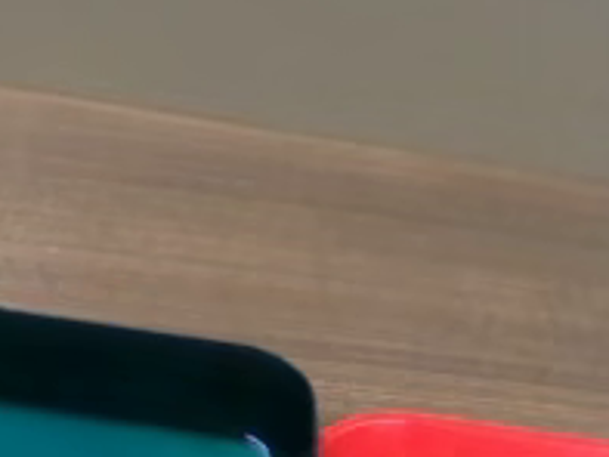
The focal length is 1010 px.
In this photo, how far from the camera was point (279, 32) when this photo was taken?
59.1cm

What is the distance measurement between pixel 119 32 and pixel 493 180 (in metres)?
0.241

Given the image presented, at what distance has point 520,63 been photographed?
608 millimetres

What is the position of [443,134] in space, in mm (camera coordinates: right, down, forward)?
(85, -58, 628)

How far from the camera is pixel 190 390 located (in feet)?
1.158

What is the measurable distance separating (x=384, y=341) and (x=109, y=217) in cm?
15.0

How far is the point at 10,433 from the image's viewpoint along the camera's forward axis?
34.1 centimetres

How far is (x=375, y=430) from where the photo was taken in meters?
0.364

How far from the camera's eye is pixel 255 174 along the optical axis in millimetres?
563

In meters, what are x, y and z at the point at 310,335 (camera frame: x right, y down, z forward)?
(0.002, 0.046, 0.437)

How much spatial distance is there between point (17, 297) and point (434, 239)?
22.5 cm

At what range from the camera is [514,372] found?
444 mm

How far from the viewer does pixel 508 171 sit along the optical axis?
2.083ft

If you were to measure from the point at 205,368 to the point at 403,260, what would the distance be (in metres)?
0.185

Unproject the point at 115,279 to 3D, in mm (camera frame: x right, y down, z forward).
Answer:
(-84, 23, 444)

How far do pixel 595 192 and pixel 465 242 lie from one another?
134 mm

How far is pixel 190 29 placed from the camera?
0.587 m
